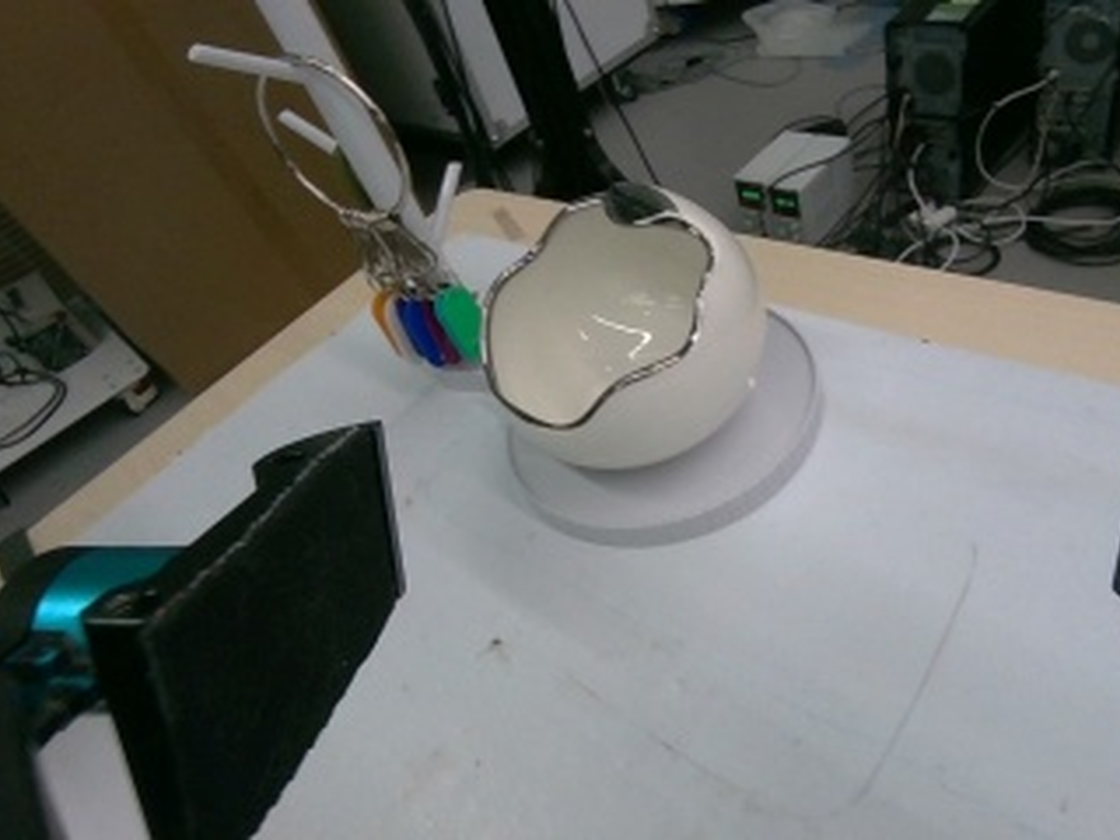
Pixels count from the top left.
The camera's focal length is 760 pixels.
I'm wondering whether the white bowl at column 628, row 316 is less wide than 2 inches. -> no
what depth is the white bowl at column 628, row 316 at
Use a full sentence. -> From the lens, the white bowl at column 628, row 316 is about 15.7 inches away.
